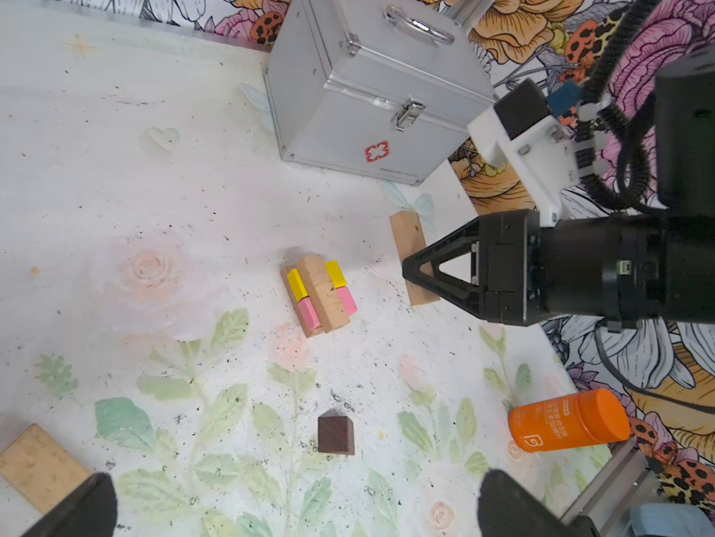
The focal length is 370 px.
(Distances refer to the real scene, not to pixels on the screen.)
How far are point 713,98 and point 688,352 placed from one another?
0.56 m

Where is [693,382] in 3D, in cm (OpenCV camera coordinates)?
(46.2, 15.2, 60.5)

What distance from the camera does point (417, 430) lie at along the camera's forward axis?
421 mm

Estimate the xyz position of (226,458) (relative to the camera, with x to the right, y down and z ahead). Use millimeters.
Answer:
(-110, 147, 293)

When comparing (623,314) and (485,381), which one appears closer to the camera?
(623,314)

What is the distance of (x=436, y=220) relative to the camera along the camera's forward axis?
2.060 ft

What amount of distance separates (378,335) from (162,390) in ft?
0.80

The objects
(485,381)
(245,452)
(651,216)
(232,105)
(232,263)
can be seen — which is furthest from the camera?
(485,381)

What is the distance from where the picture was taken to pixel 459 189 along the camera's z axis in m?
0.71

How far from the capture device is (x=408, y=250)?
0.34 metres

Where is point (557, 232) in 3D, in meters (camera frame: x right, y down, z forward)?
(0.119, -0.020, 0.253)

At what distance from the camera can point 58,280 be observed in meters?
0.28

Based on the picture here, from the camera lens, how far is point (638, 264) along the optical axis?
0.22 meters

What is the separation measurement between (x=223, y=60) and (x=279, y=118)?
11.7 centimetres

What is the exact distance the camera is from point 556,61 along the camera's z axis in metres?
0.68

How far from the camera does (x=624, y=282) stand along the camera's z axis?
0.23 metres

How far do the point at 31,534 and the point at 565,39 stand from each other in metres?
0.81

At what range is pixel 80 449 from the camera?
9.35 inches

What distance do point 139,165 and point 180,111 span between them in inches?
3.90

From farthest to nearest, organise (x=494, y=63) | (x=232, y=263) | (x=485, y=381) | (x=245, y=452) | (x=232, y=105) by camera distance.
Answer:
1. (x=494, y=63)
2. (x=485, y=381)
3. (x=232, y=105)
4. (x=232, y=263)
5. (x=245, y=452)

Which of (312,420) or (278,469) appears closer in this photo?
(278,469)

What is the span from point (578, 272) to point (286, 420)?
0.825 ft

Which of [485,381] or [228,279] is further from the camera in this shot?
[485,381]
